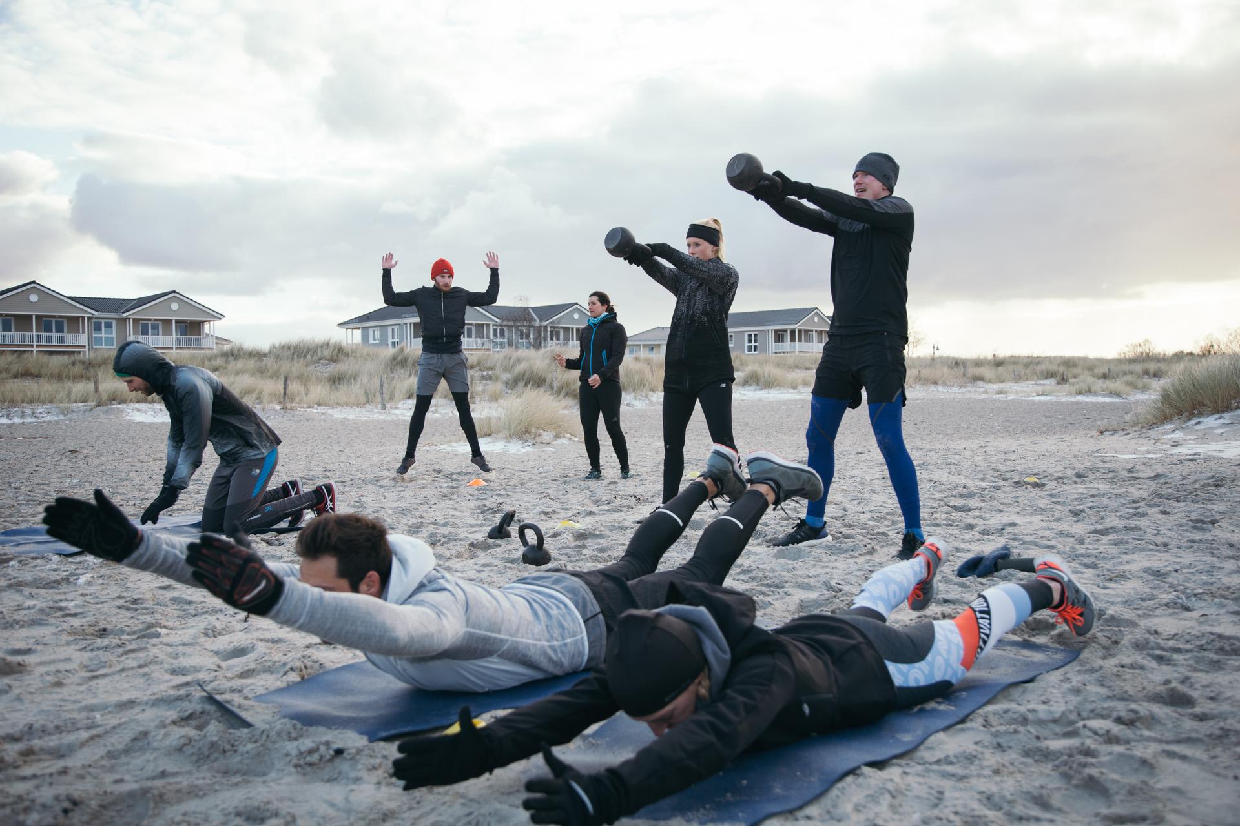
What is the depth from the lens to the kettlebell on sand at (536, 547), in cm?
438.7
